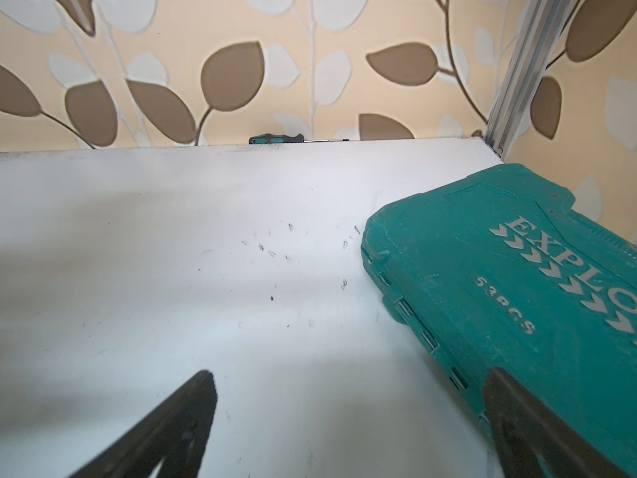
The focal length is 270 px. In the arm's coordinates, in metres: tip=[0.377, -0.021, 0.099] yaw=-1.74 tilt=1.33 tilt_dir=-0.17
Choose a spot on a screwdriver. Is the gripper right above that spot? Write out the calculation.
Screwdriver: pixel (268, 138)
Going straight down, the gripper lands at: (346, 458)
Gap right in the picture: about -0.130 m
Gap up in the picture: about 0.387 m
Picture right, in the arm's axes = (cos(yaw), sin(yaw)) = (cos(-1.74), sin(-1.74)) = (-0.168, -0.986)
Picture up, in the arm's axes = (-sin(yaw), cos(yaw)) = (0.986, -0.168)
Move = gap right * picture right + gap up * picture up = -0.130 * (-0.168, -0.986) + 0.387 * (0.986, -0.168) = (0.403, 0.063) m
Target = tip + move = (0.377, -0.021) + (0.403, 0.063) = (0.780, 0.042) m
Length of the move = sqrt(0.403^2 + 0.063^2) = 0.408 m
Lined up (within 0.02 m)? 0.408 >= 0.02, so no
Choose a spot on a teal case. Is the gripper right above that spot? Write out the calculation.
Teal case: pixel (517, 289)
Going straight down, the gripper lands at: (346, 458)
Gap right in the picture: about 0.108 m
Gap up in the picture: about 0.069 m
Picture right, in the arm's axes = (cos(yaw), sin(yaw)) = (cos(-1.74), sin(-1.74)) = (-0.168, -0.986)
Picture up, in the arm's axes = (-sin(yaw), cos(yaw)) = (0.986, -0.168)
Move = gap right * picture right + gap up * picture up = 0.108 * (-0.168, -0.986) + 0.069 * (0.986, -0.168) = (0.050, -0.118) m
Target = tip + move = (0.377, -0.021) + (0.050, -0.118) = (0.427, -0.139) m
Length of the move = sqrt(0.050^2 + (-0.118)^2) = 0.128 m
Lined up (within 0.02 m)? 0.128 >= 0.02, so no
